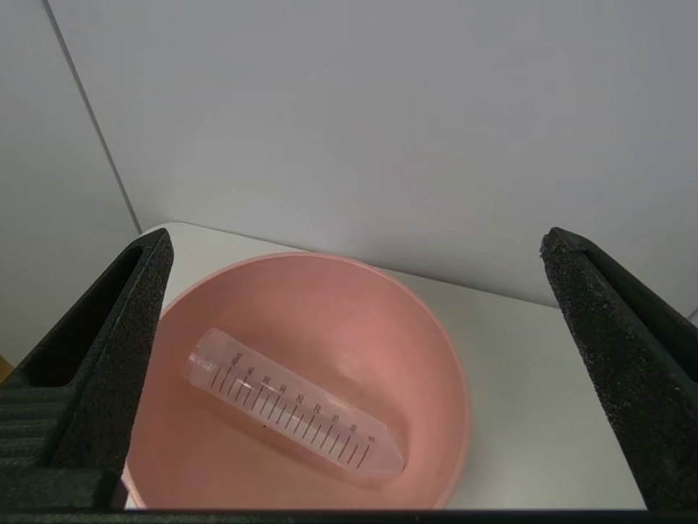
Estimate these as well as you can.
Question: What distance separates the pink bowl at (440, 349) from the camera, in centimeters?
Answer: 23.1 centimetres

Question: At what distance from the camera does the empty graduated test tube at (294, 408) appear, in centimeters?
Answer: 23.2 centimetres

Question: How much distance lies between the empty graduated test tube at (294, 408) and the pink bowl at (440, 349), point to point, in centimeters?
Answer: 7.7 centimetres

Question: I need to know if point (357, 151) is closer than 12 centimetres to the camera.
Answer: no

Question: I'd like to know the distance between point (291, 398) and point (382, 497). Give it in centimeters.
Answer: 6.4 centimetres

